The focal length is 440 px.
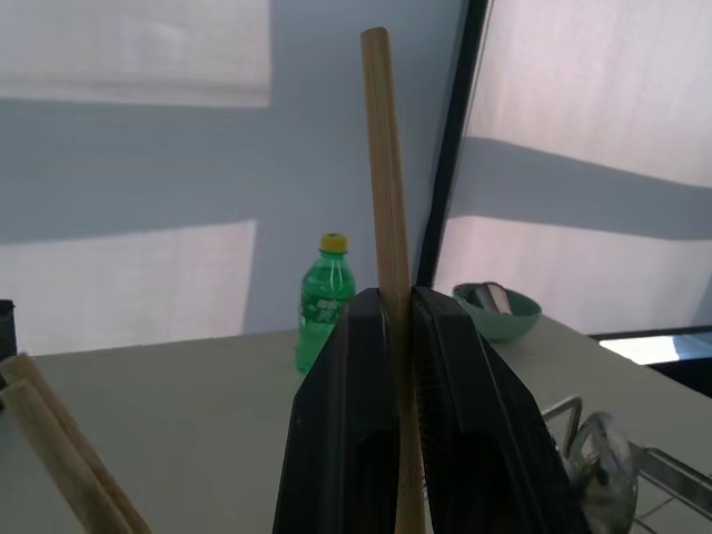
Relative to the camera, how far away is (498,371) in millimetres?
70

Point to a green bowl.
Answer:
(496,309)

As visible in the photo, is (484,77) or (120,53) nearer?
(120,53)

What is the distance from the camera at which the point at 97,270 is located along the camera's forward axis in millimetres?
704

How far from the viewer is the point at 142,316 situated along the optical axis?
76.2 centimetres

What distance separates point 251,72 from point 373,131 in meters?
0.707

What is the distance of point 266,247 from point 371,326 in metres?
0.777

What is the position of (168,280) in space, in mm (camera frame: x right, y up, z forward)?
(-323, -20, 764)

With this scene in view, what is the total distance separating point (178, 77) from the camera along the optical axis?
0.667 metres

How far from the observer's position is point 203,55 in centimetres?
67.4

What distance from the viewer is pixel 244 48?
69.9cm

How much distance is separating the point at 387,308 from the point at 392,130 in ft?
0.127

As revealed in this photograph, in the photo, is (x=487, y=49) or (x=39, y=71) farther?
(x=487, y=49)

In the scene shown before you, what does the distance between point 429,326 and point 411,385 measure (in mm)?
21

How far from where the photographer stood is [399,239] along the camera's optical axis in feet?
0.314

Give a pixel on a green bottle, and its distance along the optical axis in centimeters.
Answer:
[324, 300], 51.3 centimeters

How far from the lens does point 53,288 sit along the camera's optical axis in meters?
0.681

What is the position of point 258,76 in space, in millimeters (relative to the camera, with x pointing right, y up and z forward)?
(-158, 320, 724)

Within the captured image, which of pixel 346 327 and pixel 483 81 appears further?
pixel 483 81
